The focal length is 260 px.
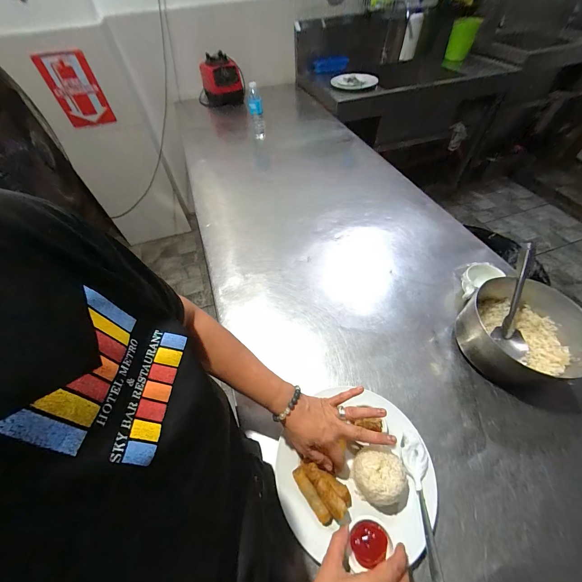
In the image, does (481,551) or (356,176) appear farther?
(356,176)

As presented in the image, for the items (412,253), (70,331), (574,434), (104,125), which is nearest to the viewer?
(70,331)

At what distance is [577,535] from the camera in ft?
1.301

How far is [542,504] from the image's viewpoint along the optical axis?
419 millimetres

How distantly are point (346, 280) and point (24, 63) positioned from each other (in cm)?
167.3

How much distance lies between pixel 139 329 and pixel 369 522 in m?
0.428

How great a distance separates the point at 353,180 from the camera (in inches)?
42.50

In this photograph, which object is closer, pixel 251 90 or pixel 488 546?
pixel 488 546

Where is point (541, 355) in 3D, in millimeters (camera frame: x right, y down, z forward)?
(515, 132, 533)

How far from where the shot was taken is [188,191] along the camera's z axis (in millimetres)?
1809

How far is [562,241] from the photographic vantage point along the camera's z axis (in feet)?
6.281

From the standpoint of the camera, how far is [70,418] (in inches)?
5.70

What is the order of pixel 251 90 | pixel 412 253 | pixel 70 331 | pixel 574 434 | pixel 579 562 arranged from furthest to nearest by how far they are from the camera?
pixel 251 90, pixel 412 253, pixel 574 434, pixel 579 562, pixel 70 331

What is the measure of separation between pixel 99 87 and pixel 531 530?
2055 mm

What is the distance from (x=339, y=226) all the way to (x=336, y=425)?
0.608m

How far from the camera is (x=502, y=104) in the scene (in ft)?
5.936

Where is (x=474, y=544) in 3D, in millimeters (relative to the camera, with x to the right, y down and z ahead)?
(280, 386, 396)

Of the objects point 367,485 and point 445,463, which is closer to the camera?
point 367,485

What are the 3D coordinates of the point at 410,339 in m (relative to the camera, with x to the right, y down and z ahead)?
(0.277, 0.113, 0.600)

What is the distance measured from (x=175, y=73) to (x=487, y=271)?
1729mm

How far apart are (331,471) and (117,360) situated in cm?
40.6

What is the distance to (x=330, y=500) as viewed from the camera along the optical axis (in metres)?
0.397

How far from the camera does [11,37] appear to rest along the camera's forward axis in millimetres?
1067
